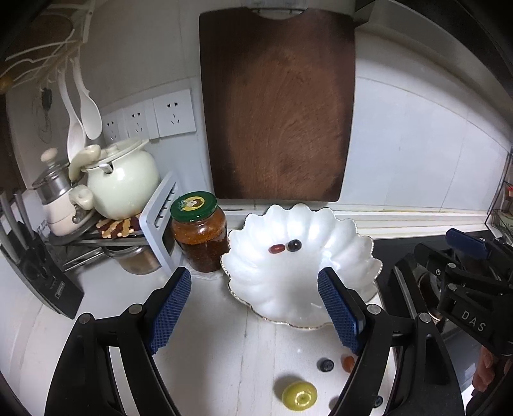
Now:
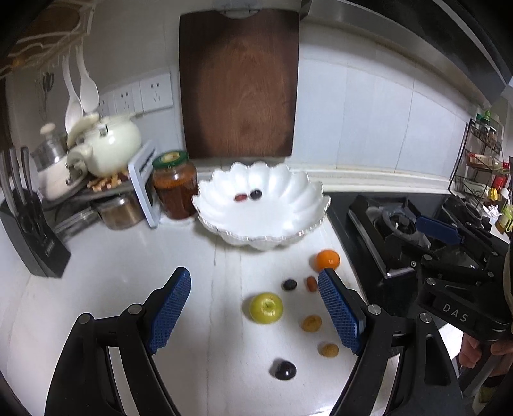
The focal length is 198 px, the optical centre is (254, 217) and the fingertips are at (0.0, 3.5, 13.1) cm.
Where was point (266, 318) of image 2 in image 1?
[299, 407]
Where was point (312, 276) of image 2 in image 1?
[350, 355]
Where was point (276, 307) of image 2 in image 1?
[310, 398]
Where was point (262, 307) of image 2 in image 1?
[296, 399]
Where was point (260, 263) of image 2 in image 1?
[296, 338]
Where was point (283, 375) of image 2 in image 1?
out of view
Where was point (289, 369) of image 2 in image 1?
out of view
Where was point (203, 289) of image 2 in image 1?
[230, 363]
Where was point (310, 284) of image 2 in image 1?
[347, 363]
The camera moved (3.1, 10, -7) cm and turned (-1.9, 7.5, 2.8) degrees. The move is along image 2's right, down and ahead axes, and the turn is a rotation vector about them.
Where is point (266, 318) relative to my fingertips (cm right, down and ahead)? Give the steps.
Match in image 1: (299, 407)
Lens distortion: too large to triangulate
Depth by eye ≈ 24.0 cm
Right of the camera ≈ 1.7 cm
Down from the camera ≈ 13.6 cm
From the fingertips = (right, down, depth) - fingertips = (1.7, 13.6, 24.0) - (0.0, 3.5, 13.1) = (1.7, 10.1, 10.9) cm
Would the fingertips close on that exact spot? no
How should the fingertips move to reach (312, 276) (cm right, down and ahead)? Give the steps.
Match in image 1: (350, 355)
Lens distortion: too large to triangulate
Depth by eye ≈ 31.1 cm
Right of the camera ≈ 9.8 cm
Down from the camera ≈ 10.0 cm
From the fingertips = (right, down, depth) - fingertips = (9.8, 10.0, 31.1) - (0.0, 3.5, 13.1) = (9.8, 6.5, 18.0) cm
Would the fingertips close on that exact spot? no
